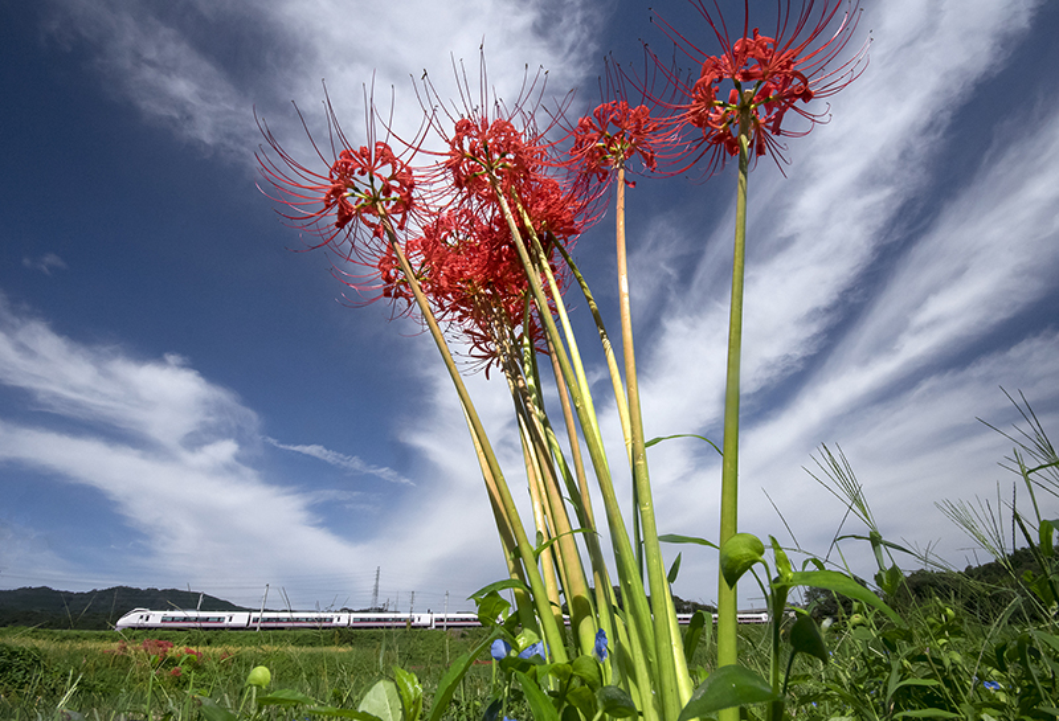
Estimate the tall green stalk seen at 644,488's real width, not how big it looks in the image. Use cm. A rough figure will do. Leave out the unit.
1

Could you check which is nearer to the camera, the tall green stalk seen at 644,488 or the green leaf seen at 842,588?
green leaf

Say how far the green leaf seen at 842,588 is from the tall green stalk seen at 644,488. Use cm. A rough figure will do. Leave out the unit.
21

